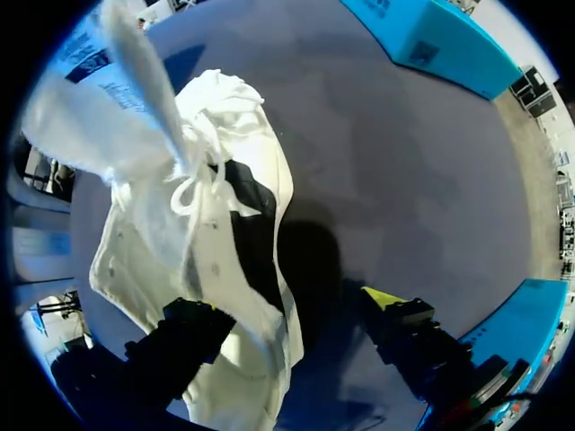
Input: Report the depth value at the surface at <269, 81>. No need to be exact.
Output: Estimated at 0.18 m.
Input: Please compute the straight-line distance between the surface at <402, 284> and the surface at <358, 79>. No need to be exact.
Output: I'd say 0.24 m.
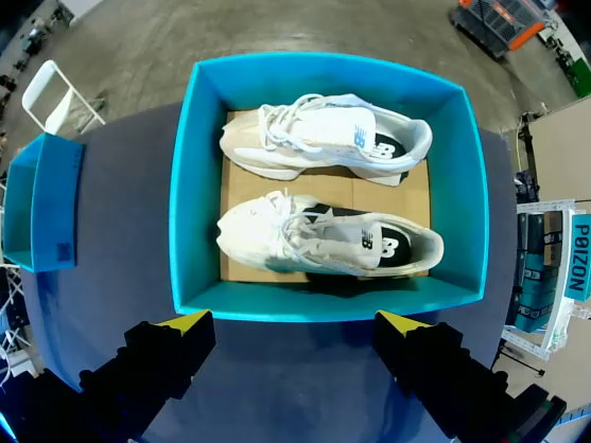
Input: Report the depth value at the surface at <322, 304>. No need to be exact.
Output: Estimated at 0.23 m.
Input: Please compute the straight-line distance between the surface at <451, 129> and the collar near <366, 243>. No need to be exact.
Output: I'd say 0.23 m.
